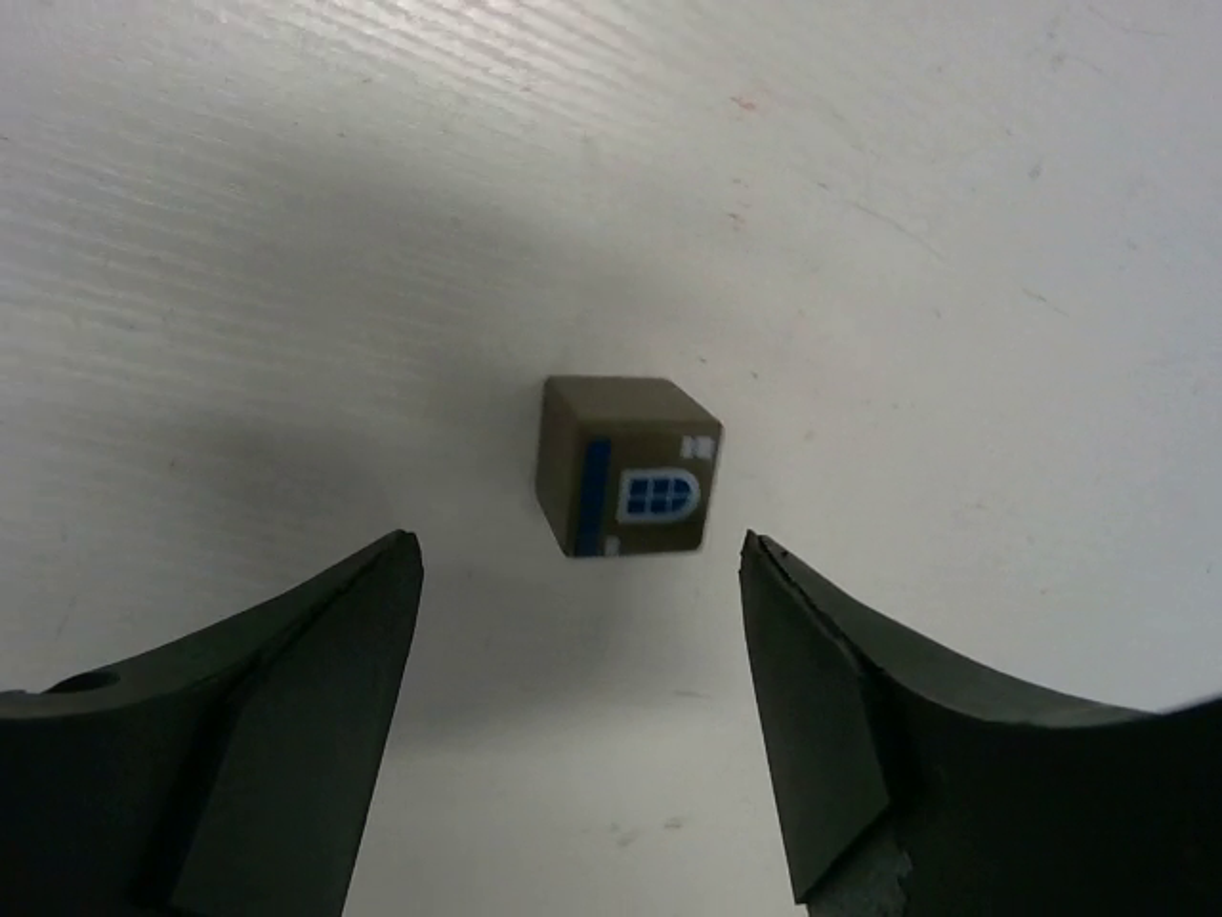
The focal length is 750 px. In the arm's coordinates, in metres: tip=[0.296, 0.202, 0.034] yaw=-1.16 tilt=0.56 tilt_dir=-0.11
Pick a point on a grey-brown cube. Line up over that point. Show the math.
Grey-brown cube: at (631, 469)
Where the gripper would land: (580, 553)
Gap right in the image ≈ 0.009 m
Gap up in the image ≈ 0.020 m
Image right, in the arm's axes = (cos(yaw), sin(yaw)) = (cos(-1.16), sin(-1.16)) = (0.399, -0.917)
Image up, in the arm's axes = (-sin(yaw), cos(yaw)) = (0.917, 0.399)
Move = gap right × image right + gap up × image up = 0.009 × (0.399, -0.917) + 0.020 × (0.917, 0.399) = (0.022, 0.000) m
Target = tip + move = (0.296, 0.202) + (0.022, 0.000) = (0.318, 0.202) m
Distance to move = √(0.022² + 0.000²) = 0.022 m
Lined up before moving (within 0.02 m)? 0.022 ≥ 0.02, so no
